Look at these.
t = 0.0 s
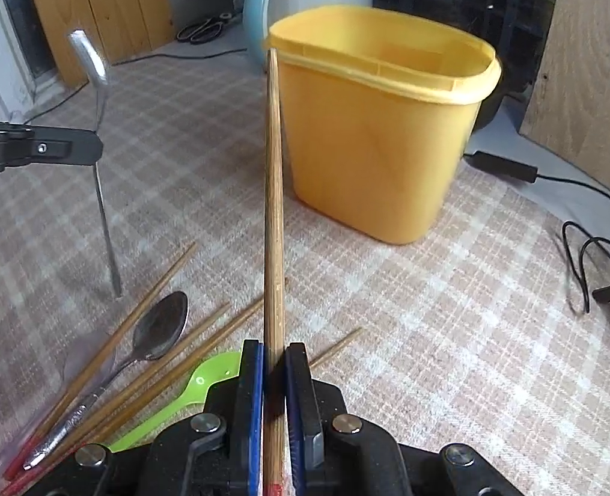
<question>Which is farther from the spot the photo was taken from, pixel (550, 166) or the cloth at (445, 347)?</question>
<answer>pixel (550, 166)</answer>
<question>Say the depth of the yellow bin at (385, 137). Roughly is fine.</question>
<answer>20 centimetres</answer>
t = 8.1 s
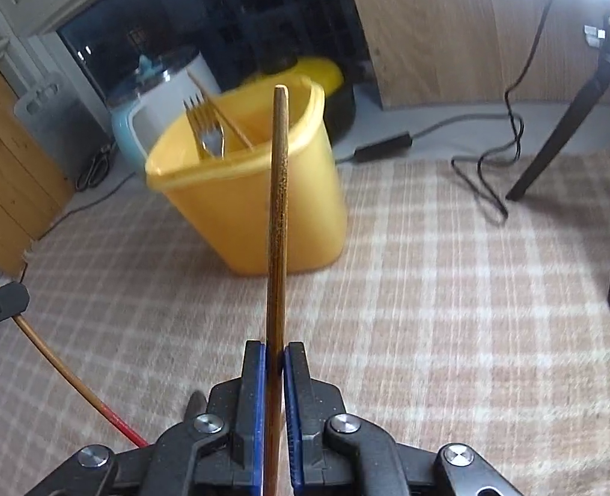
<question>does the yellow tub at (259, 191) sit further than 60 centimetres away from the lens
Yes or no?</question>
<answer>no</answer>
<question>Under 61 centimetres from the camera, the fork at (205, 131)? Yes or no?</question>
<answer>yes</answer>
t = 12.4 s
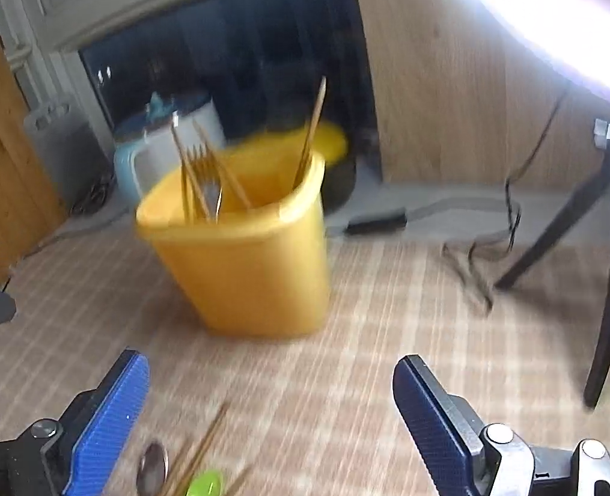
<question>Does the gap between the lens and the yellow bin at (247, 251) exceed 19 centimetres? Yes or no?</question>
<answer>yes</answer>
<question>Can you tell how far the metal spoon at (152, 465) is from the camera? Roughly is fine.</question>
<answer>24 centimetres</answer>
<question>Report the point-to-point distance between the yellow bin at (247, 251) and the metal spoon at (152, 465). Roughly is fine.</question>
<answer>19 centimetres</answer>
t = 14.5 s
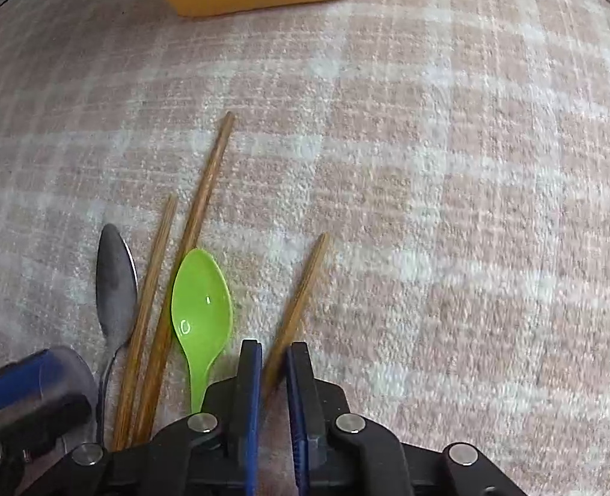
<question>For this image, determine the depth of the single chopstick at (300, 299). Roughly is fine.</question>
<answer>13 centimetres</answer>
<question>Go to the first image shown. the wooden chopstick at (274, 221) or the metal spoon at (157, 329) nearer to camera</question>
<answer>the wooden chopstick</answer>
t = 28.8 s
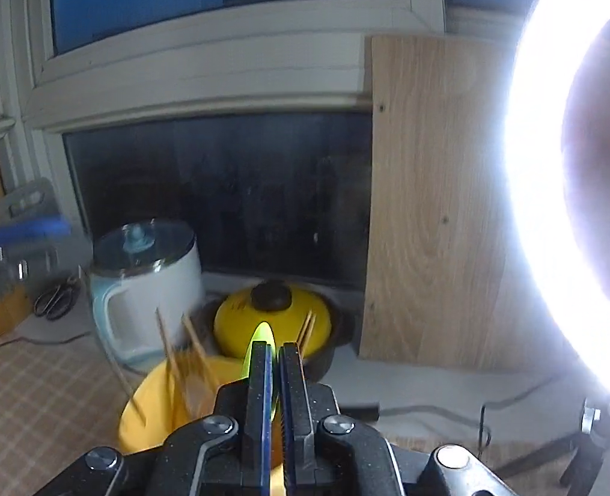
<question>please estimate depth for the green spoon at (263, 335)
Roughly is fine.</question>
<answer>13 centimetres</answer>
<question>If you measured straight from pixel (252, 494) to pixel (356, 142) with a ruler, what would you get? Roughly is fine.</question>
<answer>49 centimetres</answer>
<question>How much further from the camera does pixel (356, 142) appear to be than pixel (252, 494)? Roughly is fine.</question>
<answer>44 centimetres</answer>
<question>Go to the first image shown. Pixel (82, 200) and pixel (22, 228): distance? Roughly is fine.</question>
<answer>7 centimetres</answer>
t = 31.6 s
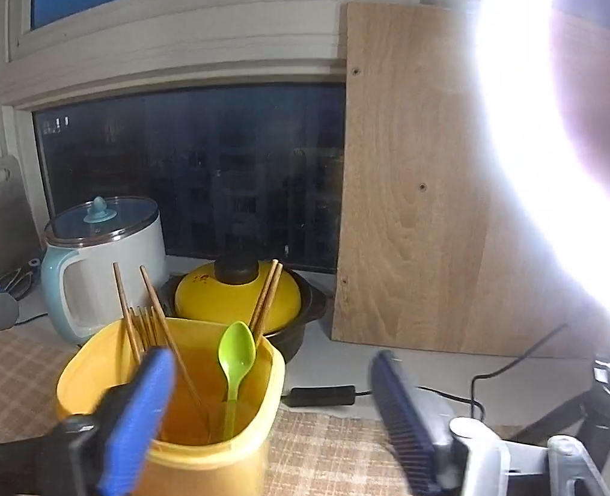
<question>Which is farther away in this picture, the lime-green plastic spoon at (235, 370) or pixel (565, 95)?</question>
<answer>pixel (565, 95)</answer>
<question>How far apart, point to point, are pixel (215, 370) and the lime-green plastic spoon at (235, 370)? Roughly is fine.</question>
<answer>4 centimetres</answer>
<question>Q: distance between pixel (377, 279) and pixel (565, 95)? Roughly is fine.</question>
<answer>33 centimetres</answer>
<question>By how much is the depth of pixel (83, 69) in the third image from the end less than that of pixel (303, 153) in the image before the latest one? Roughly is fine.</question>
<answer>34 centimetres</answer>
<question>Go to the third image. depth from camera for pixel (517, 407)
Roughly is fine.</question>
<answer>23 centimetres</answer>
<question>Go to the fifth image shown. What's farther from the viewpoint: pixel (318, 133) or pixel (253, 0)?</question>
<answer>pixel (318, 133)</answer>
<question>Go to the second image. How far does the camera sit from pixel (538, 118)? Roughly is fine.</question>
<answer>39 centimetres</answer>
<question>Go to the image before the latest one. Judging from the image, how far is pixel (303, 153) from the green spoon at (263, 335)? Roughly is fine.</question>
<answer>44 centimetres</answer>
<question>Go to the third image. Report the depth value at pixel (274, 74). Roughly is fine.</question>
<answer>58 centimetres</answer>
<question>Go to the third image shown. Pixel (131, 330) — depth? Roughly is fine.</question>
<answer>37 centimetres</answer>
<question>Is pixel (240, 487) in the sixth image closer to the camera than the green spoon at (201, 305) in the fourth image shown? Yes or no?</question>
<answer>no</answer>
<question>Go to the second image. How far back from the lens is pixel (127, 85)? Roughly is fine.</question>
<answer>49 centimetres</answer>
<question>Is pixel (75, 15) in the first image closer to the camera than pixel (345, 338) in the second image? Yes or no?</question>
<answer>no</answer>
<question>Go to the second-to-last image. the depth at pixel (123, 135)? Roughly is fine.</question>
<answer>59 centimetres</answer>
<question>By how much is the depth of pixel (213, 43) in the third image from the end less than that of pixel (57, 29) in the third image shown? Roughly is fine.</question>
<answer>35 centimetres</answer>
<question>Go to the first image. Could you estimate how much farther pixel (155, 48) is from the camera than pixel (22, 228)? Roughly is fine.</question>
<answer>29 centimetres</answer>
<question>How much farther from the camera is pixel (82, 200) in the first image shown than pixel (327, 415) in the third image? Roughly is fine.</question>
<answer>5 centimetres</answer>
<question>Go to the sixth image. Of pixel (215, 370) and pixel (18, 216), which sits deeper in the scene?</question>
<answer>pixel (18, 216)</answer>
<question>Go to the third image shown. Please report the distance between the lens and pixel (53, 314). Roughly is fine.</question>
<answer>42 centimetres</answer>
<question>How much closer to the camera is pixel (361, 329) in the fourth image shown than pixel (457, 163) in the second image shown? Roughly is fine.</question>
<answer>25 centimetres</answer>
